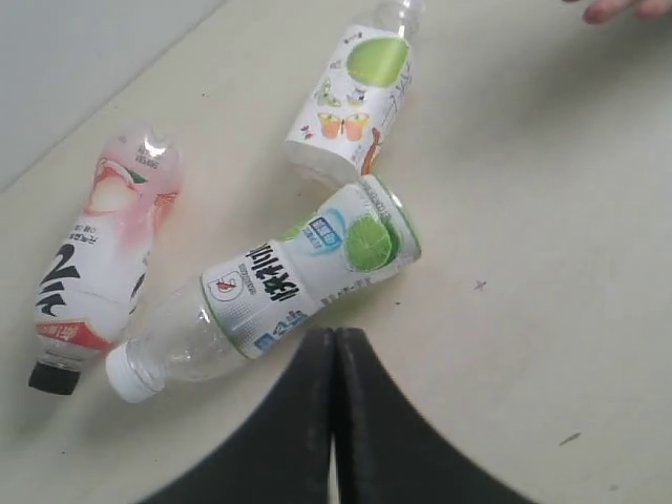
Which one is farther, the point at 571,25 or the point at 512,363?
the point at 571,25

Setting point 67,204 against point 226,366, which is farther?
point 67,204

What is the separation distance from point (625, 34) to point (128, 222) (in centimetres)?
41.1

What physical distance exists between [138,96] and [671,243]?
18.35 inches

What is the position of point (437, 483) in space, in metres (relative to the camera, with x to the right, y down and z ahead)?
(0.012, 0.031, 0.062)

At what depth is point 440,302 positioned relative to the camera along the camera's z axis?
0.363 m

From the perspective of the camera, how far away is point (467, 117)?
0.415 meters

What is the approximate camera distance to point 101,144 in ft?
1.623

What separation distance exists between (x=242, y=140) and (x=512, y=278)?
0.255 meters

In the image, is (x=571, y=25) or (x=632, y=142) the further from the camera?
(x=571, y=25)

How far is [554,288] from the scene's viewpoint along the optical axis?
349mm

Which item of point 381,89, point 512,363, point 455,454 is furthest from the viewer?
point 381,89

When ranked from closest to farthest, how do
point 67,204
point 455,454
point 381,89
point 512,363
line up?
point 455,454 → point 512,363 → point 381,89 → point 67,204

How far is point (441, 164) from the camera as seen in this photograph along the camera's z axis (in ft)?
1.324

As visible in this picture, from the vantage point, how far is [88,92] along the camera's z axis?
500 millimetres

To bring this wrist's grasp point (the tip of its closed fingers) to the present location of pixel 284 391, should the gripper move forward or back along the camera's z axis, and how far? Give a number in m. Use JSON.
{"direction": "back", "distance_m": 0.032}

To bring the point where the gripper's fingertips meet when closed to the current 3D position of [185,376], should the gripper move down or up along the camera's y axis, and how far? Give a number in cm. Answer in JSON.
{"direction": "down", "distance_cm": 6.4}

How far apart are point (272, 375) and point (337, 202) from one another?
0.442ft

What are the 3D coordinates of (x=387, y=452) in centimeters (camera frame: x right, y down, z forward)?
(0.7, 3.0, 7.0)

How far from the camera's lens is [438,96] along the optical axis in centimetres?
42.9

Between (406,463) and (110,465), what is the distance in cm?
37.6

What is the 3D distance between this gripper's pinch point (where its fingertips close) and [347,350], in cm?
1.9

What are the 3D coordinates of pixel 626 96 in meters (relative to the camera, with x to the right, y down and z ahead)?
(0.218, -0.099, 0.391)

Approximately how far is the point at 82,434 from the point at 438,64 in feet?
1.328

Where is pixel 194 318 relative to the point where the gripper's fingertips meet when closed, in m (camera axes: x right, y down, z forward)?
(-0.090, 0.025, 0.209)

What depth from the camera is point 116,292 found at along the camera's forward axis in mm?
372

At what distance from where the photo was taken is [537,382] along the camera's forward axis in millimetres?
330
